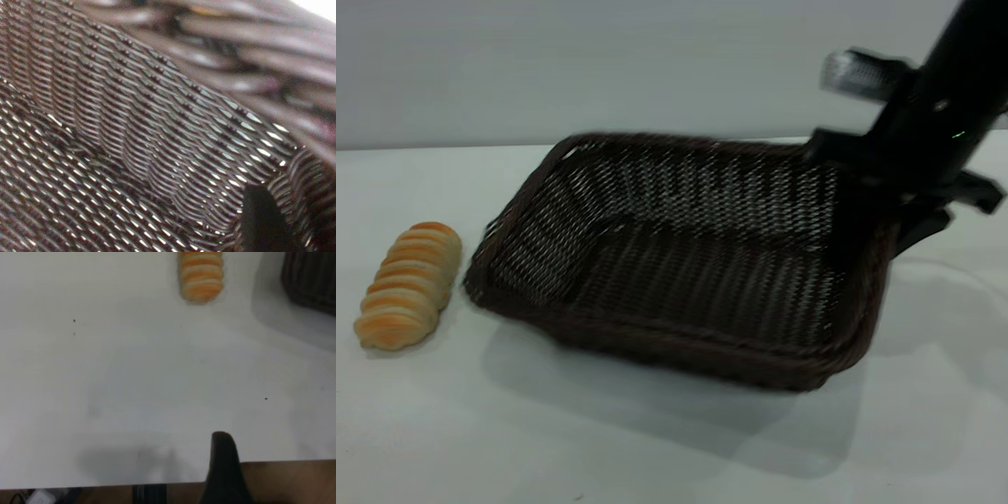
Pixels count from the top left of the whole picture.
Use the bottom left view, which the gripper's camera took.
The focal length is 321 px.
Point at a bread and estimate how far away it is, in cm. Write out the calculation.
Pixel: (200, 275)
Endpoints: (179, 277), (223, 277)
Size in the image = 223 - 179 = 44 px
True size ≈ 6.6 cm
Depth = focal length · true size / size in the image = 321 · 6.6 / 44 = 48.1 cm
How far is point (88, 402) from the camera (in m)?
0.445
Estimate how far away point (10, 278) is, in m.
0.468
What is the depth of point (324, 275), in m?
0.463
